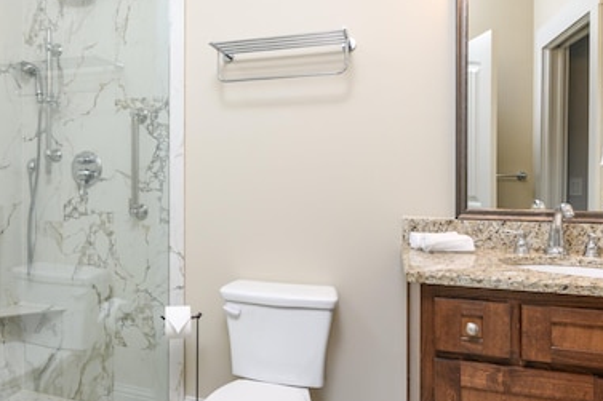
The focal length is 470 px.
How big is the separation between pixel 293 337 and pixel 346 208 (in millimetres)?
546

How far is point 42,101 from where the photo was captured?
1.69m

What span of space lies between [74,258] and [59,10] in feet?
3.22

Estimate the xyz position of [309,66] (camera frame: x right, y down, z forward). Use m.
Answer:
(0.02, -0.56, 1.95)

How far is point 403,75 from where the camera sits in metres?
1.89

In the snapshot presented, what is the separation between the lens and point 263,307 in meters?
1.81

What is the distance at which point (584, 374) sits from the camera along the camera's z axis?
1.33 m

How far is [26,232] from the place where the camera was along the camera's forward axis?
1.71 meters

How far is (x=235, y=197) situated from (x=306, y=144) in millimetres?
381

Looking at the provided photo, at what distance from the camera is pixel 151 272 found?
2028 mm

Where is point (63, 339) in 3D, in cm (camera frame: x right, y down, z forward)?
(-92, 54, 171)

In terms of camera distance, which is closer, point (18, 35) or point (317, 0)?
point (18, 35)

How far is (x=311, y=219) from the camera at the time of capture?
6.48ft

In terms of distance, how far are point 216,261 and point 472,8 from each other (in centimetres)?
142

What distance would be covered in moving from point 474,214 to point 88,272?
150 centimetres

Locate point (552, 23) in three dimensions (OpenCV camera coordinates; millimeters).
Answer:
(876, -639, 1811)

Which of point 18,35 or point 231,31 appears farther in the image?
point 231,31

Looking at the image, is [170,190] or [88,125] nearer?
[88,125]

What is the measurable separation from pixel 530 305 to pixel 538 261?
410 millimetres

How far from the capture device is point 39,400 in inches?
65.4

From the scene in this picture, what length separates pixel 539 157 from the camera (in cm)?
185
